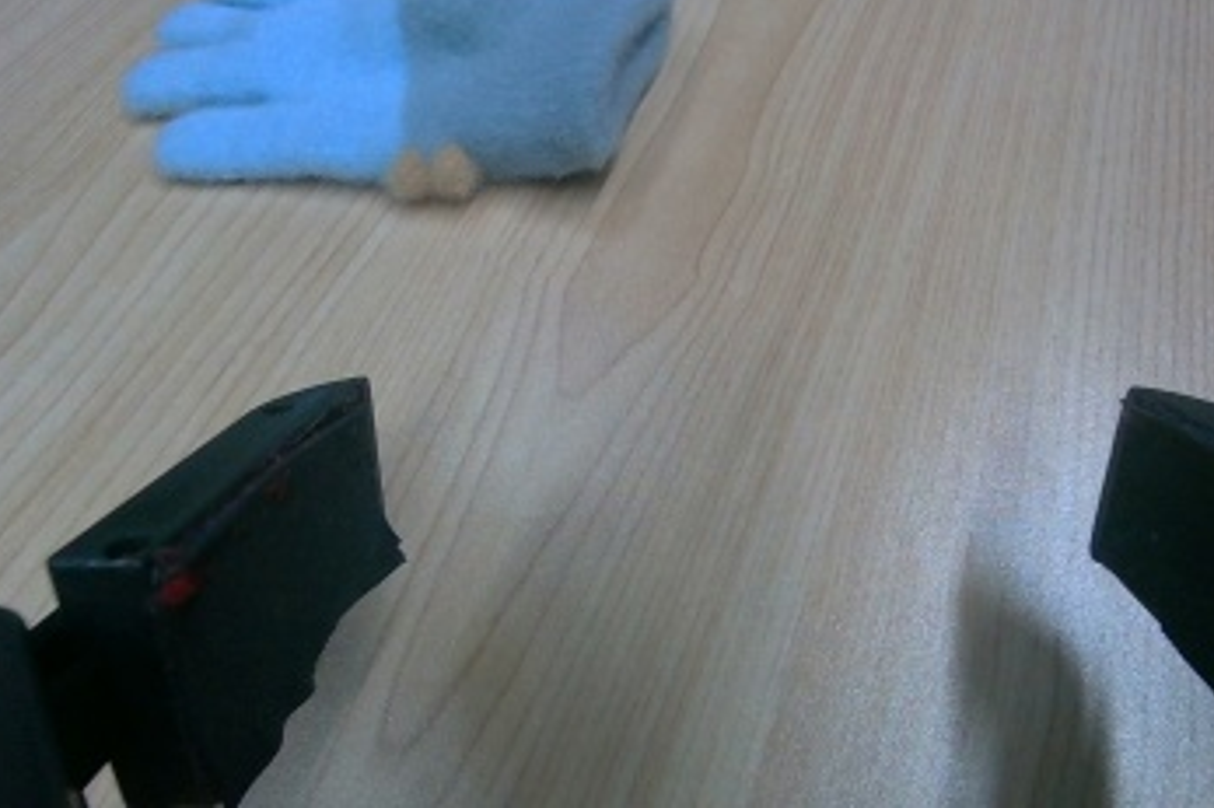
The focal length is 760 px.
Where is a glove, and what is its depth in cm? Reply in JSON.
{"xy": [400, 75], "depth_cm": 16.4}
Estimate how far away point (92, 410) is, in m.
0.136
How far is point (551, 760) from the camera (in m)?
0.100
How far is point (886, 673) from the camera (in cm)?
10.3
